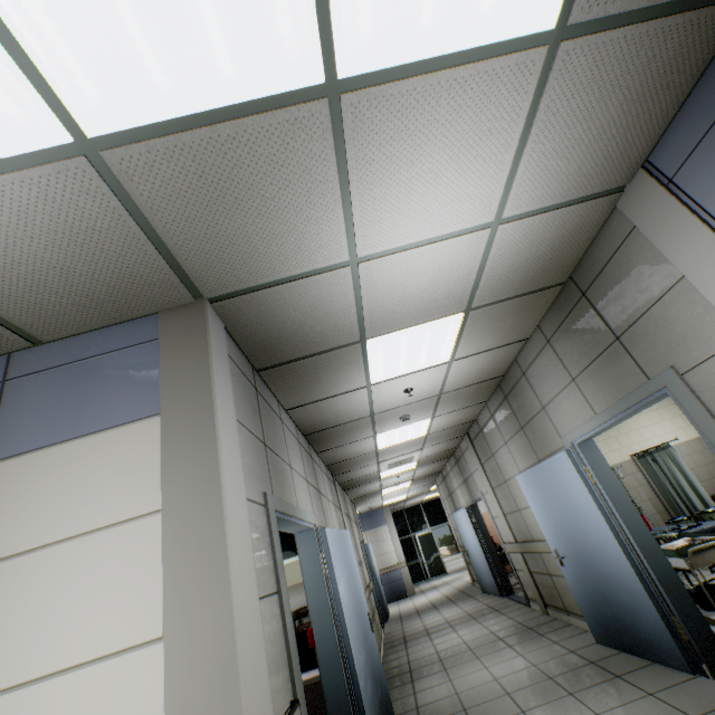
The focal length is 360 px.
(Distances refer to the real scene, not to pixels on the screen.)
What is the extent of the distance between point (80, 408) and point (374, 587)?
1065 cm

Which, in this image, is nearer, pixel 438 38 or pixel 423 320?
pixel 438 38

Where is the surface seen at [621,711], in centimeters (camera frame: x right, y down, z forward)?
(220, 294, 297)

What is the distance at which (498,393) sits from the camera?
554 cm

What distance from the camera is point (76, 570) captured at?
160 cm

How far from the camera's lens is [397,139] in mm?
1724

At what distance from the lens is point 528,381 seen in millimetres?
4555

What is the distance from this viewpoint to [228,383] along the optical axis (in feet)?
7.26

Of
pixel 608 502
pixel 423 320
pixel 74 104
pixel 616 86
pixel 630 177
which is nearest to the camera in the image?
pixel 74 104

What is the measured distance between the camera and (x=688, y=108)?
6.61 ft

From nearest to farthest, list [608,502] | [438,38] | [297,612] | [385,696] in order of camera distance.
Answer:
[438,38]
[608,502]
[385,696]
[297,612]

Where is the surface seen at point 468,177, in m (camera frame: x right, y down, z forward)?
(0.63, -1.02, 2.03)

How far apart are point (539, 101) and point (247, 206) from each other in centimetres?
154

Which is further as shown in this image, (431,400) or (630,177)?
(431,400)

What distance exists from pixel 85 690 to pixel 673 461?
8.27m

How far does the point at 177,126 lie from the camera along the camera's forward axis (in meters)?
1.44

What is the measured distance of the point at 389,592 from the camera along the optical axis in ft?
44.9

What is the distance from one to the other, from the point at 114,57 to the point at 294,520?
2977 mm

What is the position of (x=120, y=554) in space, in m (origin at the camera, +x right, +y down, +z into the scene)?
(-1.07, 0.89, 1.62)

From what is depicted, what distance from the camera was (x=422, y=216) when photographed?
7.15 ft

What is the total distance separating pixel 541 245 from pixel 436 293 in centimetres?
86

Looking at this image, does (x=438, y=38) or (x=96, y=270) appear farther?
(x=96, y=270)

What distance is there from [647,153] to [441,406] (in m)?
3.89
